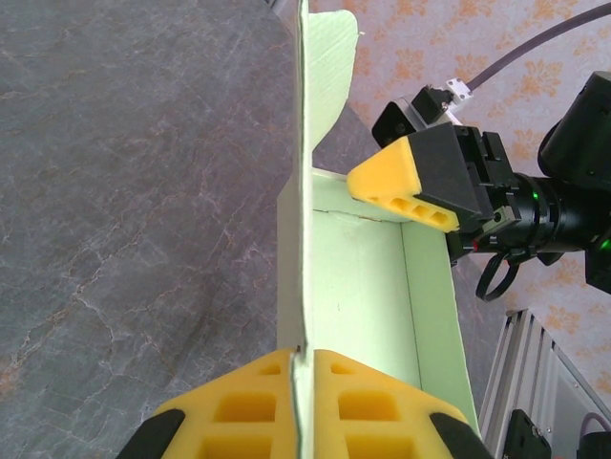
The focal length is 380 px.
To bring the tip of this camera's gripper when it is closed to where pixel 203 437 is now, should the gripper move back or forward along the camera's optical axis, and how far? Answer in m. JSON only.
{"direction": "back", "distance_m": 0.036}

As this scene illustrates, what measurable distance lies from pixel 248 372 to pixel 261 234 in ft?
1.042

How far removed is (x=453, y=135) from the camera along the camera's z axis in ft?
0.694

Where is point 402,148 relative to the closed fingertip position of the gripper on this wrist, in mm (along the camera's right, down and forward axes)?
(53, -78, 106)

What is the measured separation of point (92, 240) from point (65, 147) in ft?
0.288

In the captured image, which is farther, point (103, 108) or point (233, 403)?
point (103, 108)

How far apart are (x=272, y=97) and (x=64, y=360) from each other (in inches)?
15.65

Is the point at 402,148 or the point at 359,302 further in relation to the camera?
the point at 359,302

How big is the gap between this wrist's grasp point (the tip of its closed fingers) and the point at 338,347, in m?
0.132

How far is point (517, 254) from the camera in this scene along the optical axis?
252mm

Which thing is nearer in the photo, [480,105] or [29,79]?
[29,79]

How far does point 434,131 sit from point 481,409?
41.7 centimetres

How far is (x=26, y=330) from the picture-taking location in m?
0.242

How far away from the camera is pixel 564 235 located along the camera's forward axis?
0.813ft

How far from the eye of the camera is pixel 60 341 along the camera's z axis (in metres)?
0.250

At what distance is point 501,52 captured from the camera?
1.706 feet

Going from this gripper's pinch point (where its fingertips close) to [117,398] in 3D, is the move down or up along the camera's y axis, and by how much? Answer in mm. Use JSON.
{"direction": "down", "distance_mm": 80}

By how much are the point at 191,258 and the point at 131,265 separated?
0.051m

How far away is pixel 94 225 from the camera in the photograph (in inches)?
11.73

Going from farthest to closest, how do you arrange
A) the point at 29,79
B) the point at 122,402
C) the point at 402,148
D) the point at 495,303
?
the point at 495,303 > the point at 29,79 > the point at 122,402 > the point at 402,148

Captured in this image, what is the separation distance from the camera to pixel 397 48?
601 mm

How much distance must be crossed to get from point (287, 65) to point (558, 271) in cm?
54.0

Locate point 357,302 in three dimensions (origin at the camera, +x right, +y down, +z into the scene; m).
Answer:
(0.035, 0.045, 0.234)

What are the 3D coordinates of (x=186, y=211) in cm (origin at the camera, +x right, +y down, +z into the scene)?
(-10.7, -1.7, 35.3)

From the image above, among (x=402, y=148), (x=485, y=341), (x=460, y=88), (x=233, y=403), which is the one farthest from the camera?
(x=485, y=341)

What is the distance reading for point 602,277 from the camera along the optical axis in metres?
0.247

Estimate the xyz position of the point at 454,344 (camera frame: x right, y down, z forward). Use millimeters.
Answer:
(92, 68, 223)
